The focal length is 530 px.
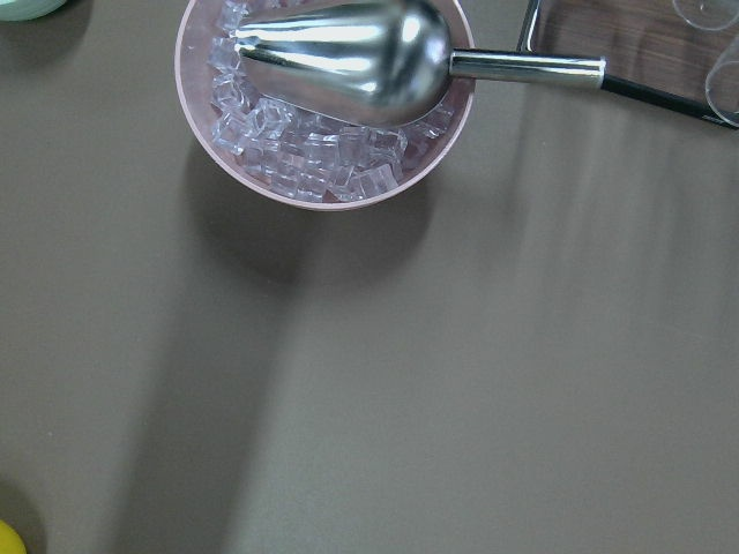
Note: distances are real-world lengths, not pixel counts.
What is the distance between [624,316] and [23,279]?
49.0 cm

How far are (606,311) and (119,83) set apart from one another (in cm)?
45.1

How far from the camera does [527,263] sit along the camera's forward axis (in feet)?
1.476

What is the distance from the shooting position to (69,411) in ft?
1.355

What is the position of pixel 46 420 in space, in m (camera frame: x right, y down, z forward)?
(-0.250, 0.112, 0.411)

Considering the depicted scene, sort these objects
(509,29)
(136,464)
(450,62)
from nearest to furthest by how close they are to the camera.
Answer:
(450,62) → (136,464) → (509,29)

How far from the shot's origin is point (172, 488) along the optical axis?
411 millimetres

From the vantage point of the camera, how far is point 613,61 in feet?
1.551

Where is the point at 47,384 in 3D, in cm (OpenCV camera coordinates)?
(-25.1, 8.5, 41.4)

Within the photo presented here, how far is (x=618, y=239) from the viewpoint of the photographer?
45.7 centimetres

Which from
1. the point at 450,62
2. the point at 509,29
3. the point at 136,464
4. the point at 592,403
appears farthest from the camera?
the point at 509,29

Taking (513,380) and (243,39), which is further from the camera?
(513,380)

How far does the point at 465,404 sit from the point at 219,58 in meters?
0.326

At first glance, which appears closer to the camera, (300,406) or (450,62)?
(450,62)

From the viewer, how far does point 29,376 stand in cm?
41.4

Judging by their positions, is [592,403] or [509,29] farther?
[509,29]

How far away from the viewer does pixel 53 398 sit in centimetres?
41.3

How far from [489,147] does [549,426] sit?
239 mm

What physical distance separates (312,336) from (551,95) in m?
0.295

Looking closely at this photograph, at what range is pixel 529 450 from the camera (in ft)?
1.416

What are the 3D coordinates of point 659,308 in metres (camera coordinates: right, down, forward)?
(0.245, 0.028, 0.452)

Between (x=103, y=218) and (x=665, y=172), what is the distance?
47.8 centimetres

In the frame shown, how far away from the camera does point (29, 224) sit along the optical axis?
0.427 metres
